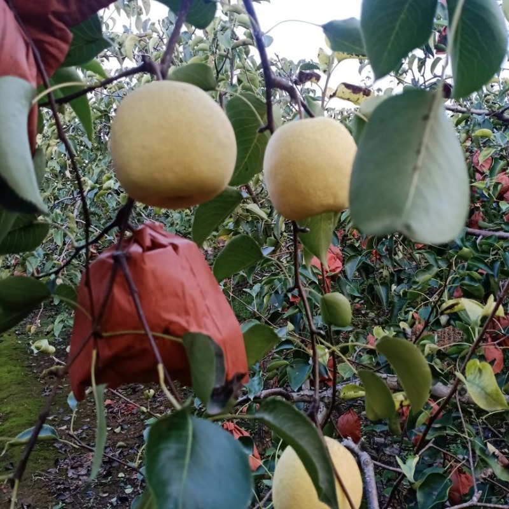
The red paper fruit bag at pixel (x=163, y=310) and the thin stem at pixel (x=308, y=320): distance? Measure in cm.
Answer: 15.6
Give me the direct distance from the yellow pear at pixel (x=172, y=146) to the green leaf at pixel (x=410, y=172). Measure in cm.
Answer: 17.6
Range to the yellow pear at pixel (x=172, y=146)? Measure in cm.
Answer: 53.1
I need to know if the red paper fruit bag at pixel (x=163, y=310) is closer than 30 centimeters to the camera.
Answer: no
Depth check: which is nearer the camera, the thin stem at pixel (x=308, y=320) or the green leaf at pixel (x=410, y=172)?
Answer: green leaf
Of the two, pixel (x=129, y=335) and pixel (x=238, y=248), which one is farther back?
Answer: pixel (x=238, y=248)
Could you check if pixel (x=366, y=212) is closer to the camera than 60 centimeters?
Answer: yes
